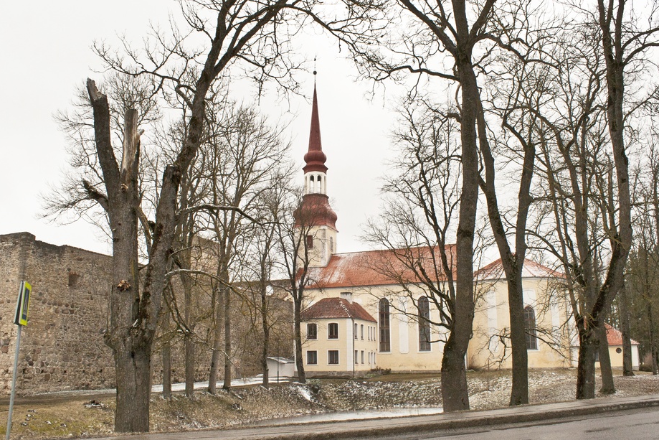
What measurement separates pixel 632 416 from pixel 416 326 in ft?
148

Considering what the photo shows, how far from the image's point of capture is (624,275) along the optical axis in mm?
14680

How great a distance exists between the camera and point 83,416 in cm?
1669

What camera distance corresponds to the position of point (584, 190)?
55.9 ft

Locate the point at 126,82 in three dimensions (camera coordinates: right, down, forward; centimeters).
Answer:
(-688, -464, 2056)

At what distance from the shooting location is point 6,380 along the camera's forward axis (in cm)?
2091

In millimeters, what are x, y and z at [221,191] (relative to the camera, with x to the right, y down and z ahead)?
(-4117, -1096, 23157)

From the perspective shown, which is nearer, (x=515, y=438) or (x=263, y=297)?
(x=515, y=438)

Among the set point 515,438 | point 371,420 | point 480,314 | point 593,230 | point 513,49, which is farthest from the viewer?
point 480,314

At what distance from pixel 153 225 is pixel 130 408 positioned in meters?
2.76

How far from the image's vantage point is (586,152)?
16485mm

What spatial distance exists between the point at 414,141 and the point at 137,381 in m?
11.7

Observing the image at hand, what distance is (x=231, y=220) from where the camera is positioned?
22624 mm

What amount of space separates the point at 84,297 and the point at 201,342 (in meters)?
14.3

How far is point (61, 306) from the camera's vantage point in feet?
76.4

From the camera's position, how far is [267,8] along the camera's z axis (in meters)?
9.94

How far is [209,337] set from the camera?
45.5 ft

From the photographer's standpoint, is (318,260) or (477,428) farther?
(318,260)

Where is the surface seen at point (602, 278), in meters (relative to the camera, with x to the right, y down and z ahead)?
(13.94, 3.00, 30.67)

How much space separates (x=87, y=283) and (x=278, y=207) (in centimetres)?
882

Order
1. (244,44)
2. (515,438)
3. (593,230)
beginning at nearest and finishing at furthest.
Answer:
(515,438) < (244,44) < (593,230)

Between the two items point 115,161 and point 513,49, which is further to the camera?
point 513,49

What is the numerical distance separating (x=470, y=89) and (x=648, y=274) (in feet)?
84.0
